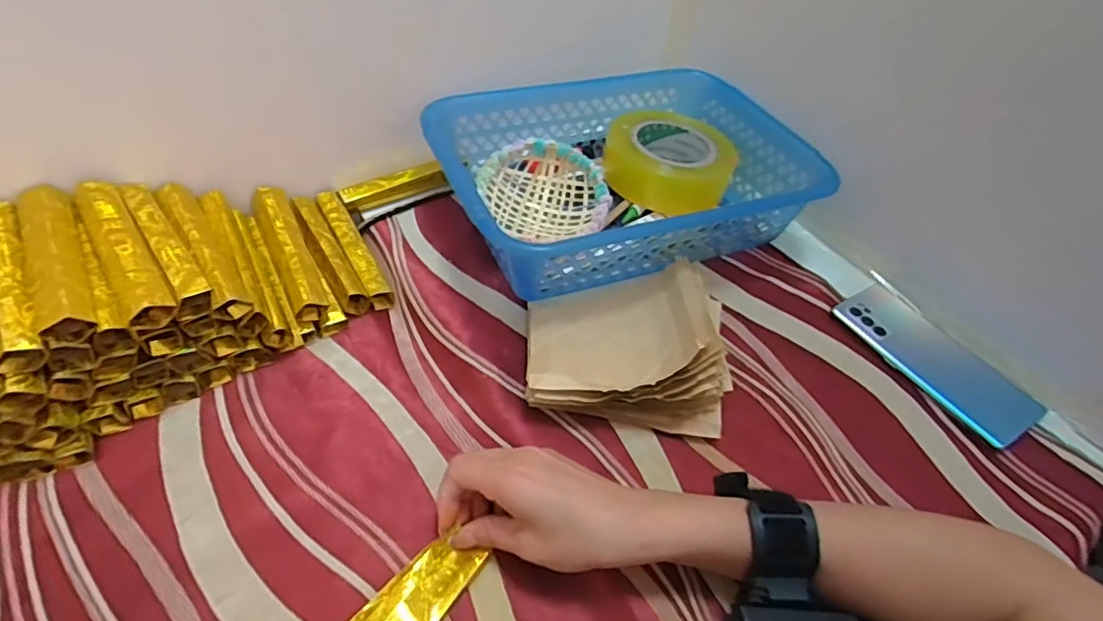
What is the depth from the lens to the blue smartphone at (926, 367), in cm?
48.6
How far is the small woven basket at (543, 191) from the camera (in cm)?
54.8
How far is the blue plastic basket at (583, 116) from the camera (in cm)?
55.1
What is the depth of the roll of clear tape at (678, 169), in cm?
60.5
